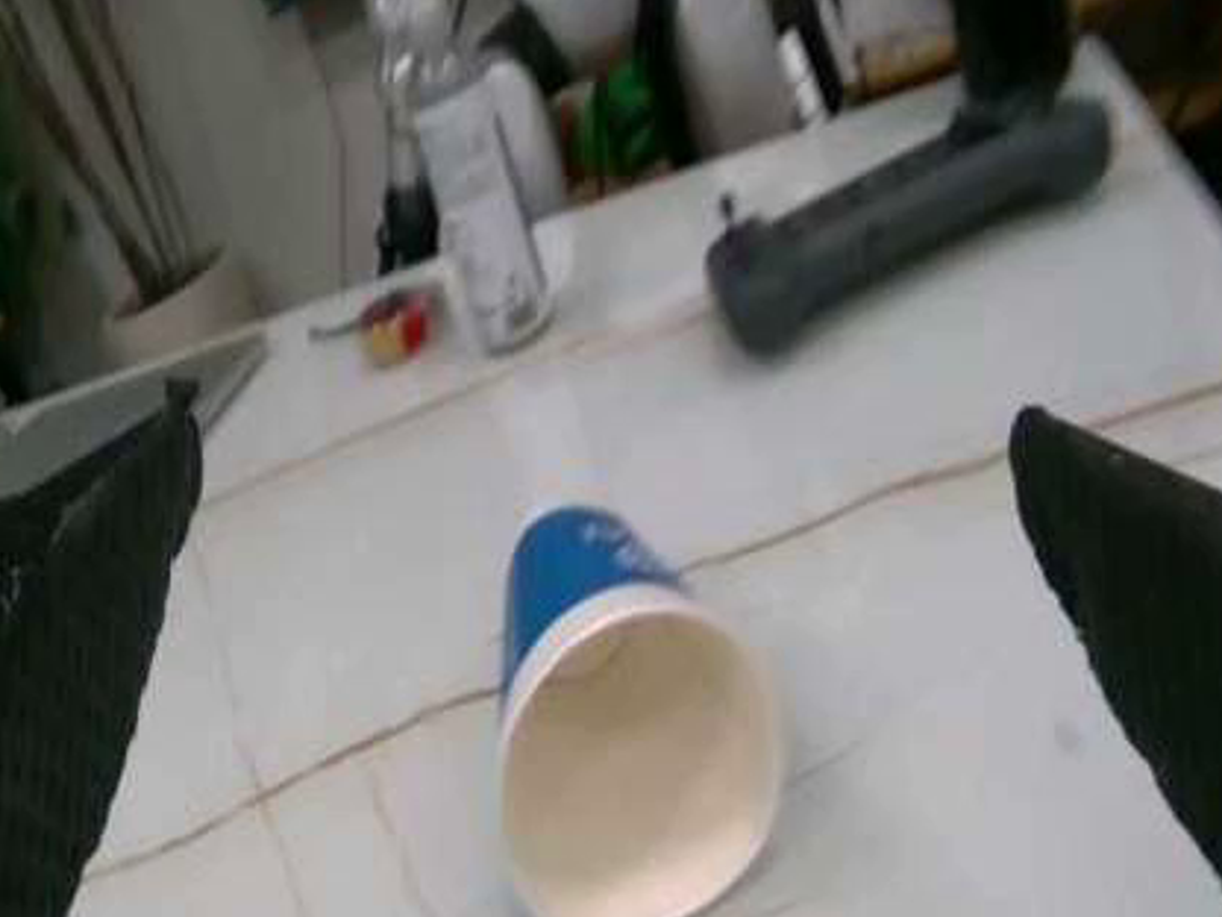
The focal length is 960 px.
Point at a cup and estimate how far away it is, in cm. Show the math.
Pixel: (627, 718)
Edges: (500, 727), (779, 727)
Apparent size = 779 - 500 = 279 px
Actual size ~ 8.7 cm
Depth = focal length * actual size / apparent size = 960 * 8.7 / 279 = 29.9 cm
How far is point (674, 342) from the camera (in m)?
0.587
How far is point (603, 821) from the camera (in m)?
0.308
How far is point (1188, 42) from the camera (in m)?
1.821
